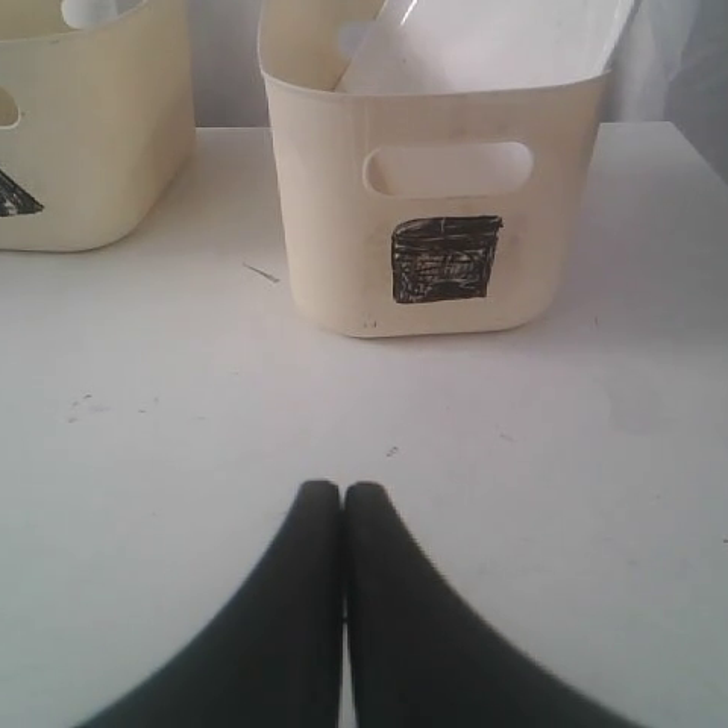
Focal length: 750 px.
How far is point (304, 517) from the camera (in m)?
0.104
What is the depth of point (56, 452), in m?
0.379
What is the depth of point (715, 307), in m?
0.471
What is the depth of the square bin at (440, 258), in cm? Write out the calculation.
True span: about 15.7 cm
Opposite edges: (278, 168), (586, 168)
Apparent span = 586 - 278 = 308 px
Depth = focal length * true span / apparent span = 750 * 15.7 / 308 = 38.2 cm
